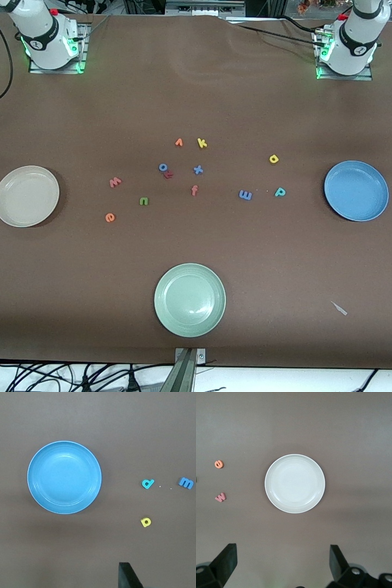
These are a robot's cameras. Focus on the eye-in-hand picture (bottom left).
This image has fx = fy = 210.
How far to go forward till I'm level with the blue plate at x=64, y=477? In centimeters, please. approx. 42.4 centimeters
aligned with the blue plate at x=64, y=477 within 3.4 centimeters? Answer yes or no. no
